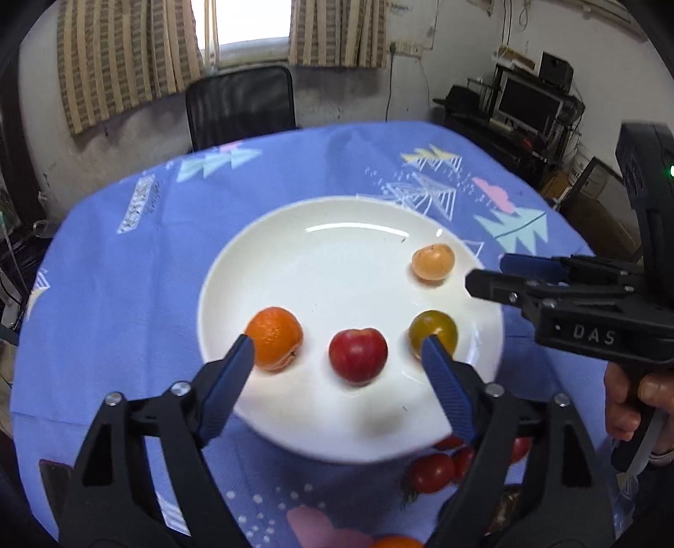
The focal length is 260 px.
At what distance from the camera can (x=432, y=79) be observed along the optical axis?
3.748 feet

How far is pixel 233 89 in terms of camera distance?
0.74 metres

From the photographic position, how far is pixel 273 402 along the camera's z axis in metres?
0.15

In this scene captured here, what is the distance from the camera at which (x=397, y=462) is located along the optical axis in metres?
0.14

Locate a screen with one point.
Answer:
[532,105]

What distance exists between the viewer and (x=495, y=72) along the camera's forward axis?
3.462 feet

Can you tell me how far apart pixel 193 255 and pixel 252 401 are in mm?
181

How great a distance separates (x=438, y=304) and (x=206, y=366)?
202 mm

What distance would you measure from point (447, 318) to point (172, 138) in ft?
4.18

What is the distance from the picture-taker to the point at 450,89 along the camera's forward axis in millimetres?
1099

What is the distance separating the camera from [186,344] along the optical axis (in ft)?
0.62

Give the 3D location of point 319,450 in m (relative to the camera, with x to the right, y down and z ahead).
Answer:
(-0.010, 0.103, 0.120)

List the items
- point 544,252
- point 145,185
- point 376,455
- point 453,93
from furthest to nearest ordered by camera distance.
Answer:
point 453,93
point 145,185
point 544,252
point 376,455

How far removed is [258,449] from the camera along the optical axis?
5.55 inches

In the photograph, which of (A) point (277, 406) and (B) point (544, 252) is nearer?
(A) point (277, 406)

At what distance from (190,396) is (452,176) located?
0.44m

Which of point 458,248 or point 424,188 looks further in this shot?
point 424,188

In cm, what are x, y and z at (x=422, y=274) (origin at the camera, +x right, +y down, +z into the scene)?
(7.8, 0.6, 22.7)
